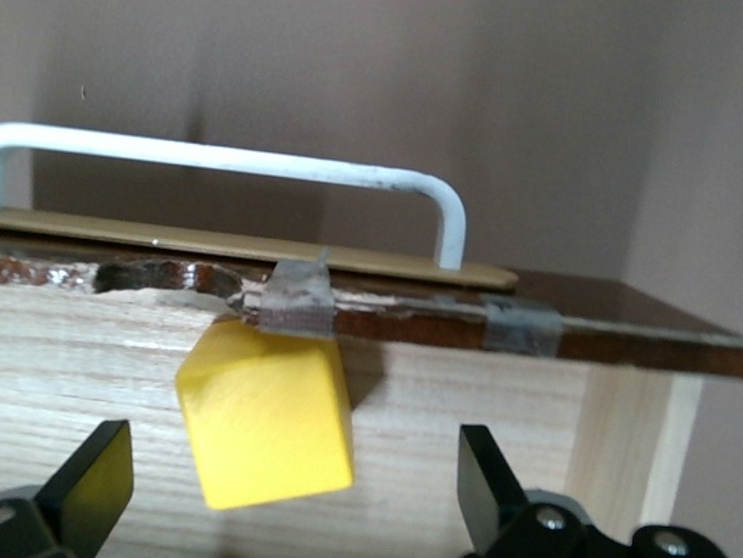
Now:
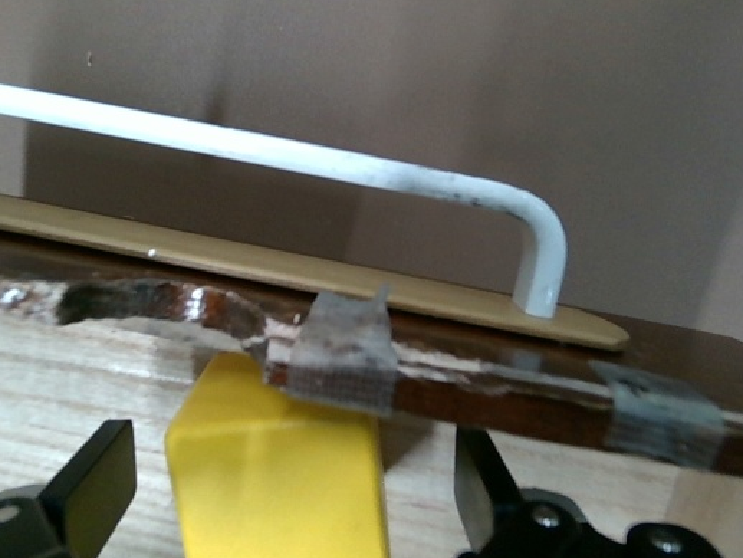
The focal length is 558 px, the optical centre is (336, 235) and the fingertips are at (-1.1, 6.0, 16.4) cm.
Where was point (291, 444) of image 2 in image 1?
[270, 373]
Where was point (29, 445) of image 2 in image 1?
[63, 412]
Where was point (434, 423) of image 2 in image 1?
[384, 364]
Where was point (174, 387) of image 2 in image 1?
[178, 354]
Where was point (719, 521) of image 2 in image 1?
[608, 422]
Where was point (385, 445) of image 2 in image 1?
[351, 386]
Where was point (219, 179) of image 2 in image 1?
[204, 187]
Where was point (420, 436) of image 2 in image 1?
[377, 379]
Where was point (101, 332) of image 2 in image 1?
[116, 315]
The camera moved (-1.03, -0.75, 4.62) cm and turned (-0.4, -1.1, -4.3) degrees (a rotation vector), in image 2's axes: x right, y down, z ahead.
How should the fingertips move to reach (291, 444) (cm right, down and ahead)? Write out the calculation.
Same point in image 1: (270, 373)
Lens distortion: small
Corrected for the turn = (270, 373) rotated by (0.4, 1.1, 4.3) degrees = (271, 364)
Disparity in y = 364 − 444 = -80 px
Pixels from centre = 364 − 235 = 129 px
Depth = (focal length × move down − pixels from centre × move ahead) ÷ disparity = (558 × (-0.75) − 129 × 4.62) ÷ (-80) = (-418.5 − 595.98) ÷ (-80) = -1014.48 ÷ (-80) = 12.7 cm
Right of the camera = (x − centre x) × depth ÷ focal length = (291 − 336) × 12.7 ÷ 558 = -1.0 cm
Down from the camera = (y − centre y) × depth ÷ focal length = (444 − 235) × 12.7 ÷ 558 = 4.8 cm
From the fingertips = (right, down, depth) − fingertips = (-1.0, 4.8, 12.7) − (-1.1, 6.0, 16.4) = (0.1, -1.2, -3.7) cm
Between the fingers? maybe
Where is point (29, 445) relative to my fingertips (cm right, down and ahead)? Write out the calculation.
Same point in image 1: (63, 412)
Lens distortion: small
Corrected for the turn = (63, 412) rotated by (0.4, 1.1, 4.3) degrees = (65, 386)
Disparity in y = 386 − 445 = -59 px
Pixels from centre = 386 − 235 = 151 px
Depth = (focal length × move down − pixels from centre × move ahead) ÷ disparity = (558 × (-0.75) − 151 × 4.62) ÷ (-59) = (-418.5 − 697.62) ÷ (-59) = -1116.12 ÷ (-59) = 18.9 cm
Right of the camera ≈ -10.5 cm
Down from the camera ≈ 7.2 cm
From the fingertips = (right, down, depth) − fingertips = (-10.5, 7.2, 18.9) − (-1.1, 6.0, 16.4) = (-9.4, 1.2, 2.5) cm
Between the fingers? no
